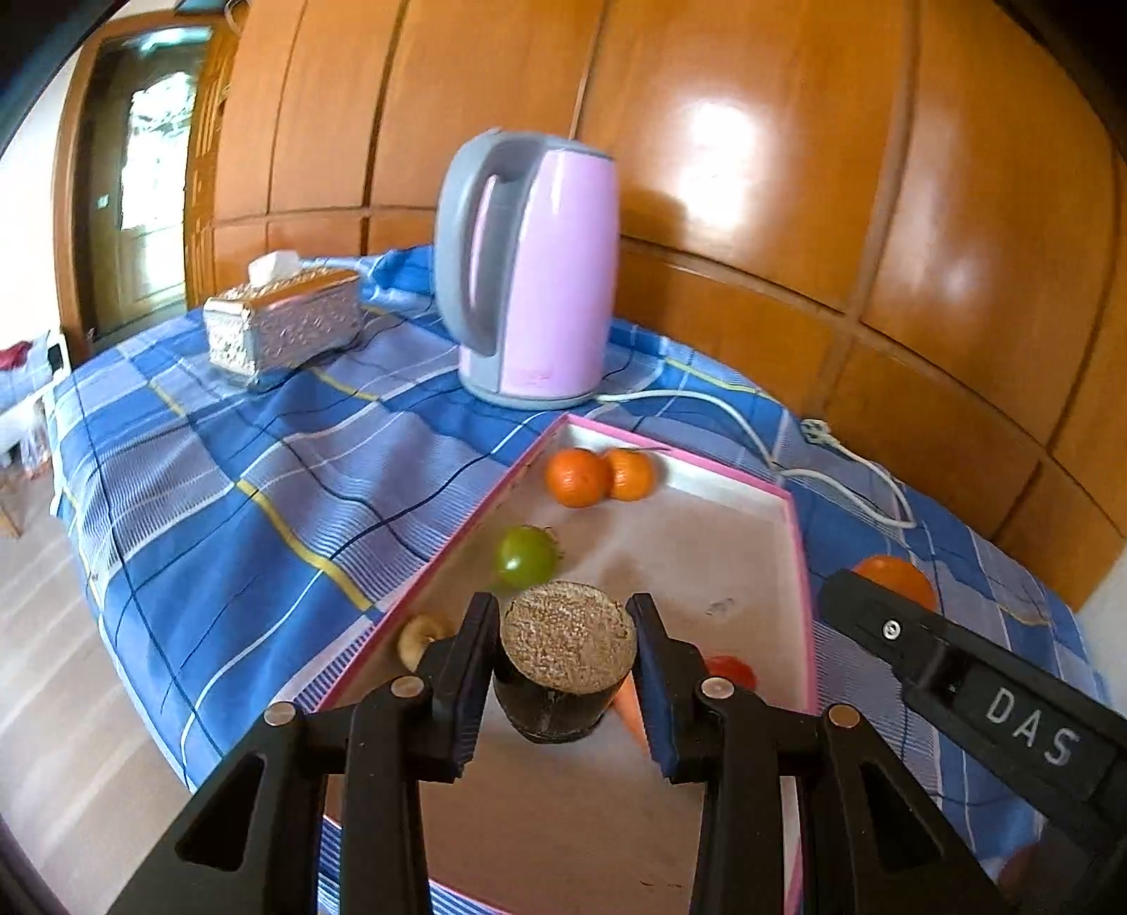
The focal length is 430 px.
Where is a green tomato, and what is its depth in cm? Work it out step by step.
Pixel: (525, 557)
Endpoints: (492, 564), (559, 548)
Span in pixels = √((559 − 492)² + (564 − 548)²) = 69 px
True span ≈ 3.4 cm
Depth = focal length × true span ÷ span in pixels = 430 × 3.4 ÷ 69 = 21.2 cm
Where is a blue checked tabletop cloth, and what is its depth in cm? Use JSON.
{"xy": [232, 451], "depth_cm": 27.7}
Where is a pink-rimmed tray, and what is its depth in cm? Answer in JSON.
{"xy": [739, 552], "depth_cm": 27.8}
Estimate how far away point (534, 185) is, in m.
0.27
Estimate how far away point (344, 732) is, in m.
0.07
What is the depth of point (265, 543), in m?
0.21
